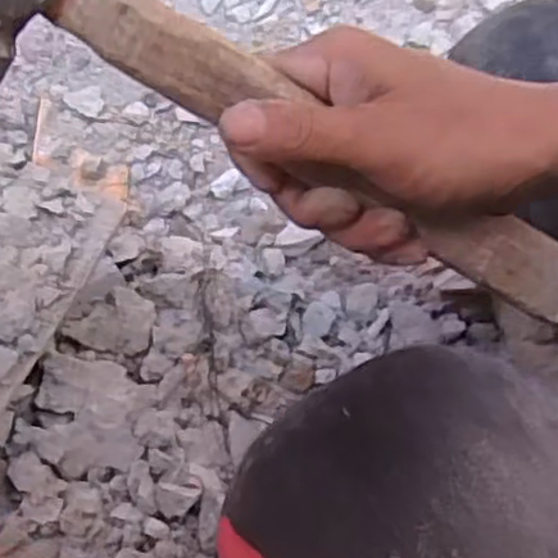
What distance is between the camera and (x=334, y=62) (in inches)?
12.57

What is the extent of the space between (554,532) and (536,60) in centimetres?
36.8

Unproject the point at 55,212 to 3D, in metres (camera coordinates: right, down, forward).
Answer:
(-0.163, -0.049, 0.601)

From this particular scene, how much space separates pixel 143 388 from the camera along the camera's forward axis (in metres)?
0.658

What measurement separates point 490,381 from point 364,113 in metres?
0.109

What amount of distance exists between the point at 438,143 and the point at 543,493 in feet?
0.434

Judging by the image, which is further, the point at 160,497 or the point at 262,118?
the point at 160,497

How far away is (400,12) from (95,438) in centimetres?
50.6

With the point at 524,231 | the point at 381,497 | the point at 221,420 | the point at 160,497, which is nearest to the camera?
the point at 381,497

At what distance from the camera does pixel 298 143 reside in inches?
12.18

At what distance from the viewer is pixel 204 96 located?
317 mm

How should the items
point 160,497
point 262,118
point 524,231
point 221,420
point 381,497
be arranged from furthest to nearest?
1. point 221,420
2. point 160,497
3. point 524,231
4. point 262,118
5. point 381,497

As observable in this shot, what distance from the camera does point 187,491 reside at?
593mm

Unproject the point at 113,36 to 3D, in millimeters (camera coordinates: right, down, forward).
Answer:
(-60, -88, 301)

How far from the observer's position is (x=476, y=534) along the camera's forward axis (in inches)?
8.71

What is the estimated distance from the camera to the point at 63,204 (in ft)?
1.976

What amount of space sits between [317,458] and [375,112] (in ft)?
0.428

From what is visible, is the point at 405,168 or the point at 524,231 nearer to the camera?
the point at 405,168

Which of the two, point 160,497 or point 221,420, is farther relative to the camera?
point 221,420

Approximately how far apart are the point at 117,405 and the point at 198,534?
105 millimetres

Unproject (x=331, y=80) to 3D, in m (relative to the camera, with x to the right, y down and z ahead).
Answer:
(0.019, -0.074, 0.319)

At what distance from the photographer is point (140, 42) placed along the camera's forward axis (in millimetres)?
303

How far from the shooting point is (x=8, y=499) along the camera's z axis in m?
0.580
